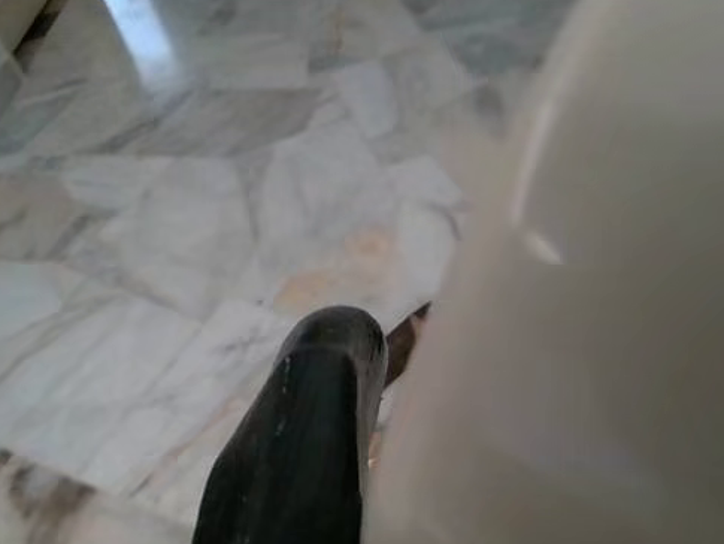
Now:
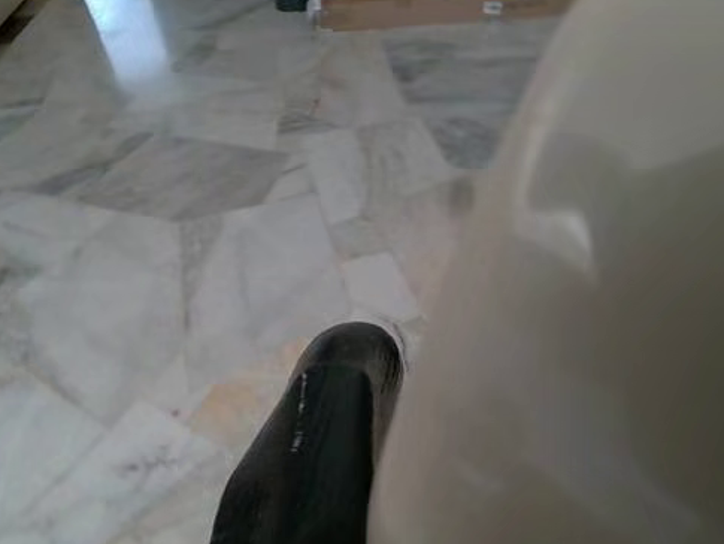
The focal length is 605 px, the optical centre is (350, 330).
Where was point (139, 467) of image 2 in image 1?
[237, 346]
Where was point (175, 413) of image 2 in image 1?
[259, 302]
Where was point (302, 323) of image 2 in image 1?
[359, 219]
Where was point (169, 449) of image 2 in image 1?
[259, 329]
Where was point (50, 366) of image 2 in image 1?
[142, 283]
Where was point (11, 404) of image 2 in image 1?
[115, 316]
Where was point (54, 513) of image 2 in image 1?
[171, 389]
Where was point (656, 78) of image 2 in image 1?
out of view
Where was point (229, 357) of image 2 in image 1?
[299, 254]
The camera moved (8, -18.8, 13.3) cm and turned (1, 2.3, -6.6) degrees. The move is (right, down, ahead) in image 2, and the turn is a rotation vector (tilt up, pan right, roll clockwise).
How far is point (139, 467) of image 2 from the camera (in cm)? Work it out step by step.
In image 1: (237, 346)
Lens distortion: small
Corrected for the turn = (237, 346) rotated by (-1, -2.3, 6.6) degrees = (210, 342)
Parallax in y = 342 - 467 = -125 px
Pixels from centre = 342 - 330 = 12 px
Depth = (focal length * move down - pixels from centre * move ahead) / parallax = (605 * (-18.8) - 12 * 13.3) / (-125) = (-11374 - 159.6) / (-125) = -11533.6 / (-125) = 92.3 cm
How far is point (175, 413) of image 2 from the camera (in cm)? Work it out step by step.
In image 1: (259, 302)
Lens distortion: small
Corrected for the turn = (259, 302) rotated by (-1, -2.3, 6.6) degrees = (237, 301)
Parallax in y = 301 - 413 = -112 px
Pixels from centre = 301 - 330 = -29 px
Depth = (focal length * move down - pixels from centre * move ahead) / parallax = (605 * (-18.8) - (-29) * 13.3) / (-112) = (-11374 - (-385.7)) / (-112) = -10988.3 / (-112) = 98.1 cm
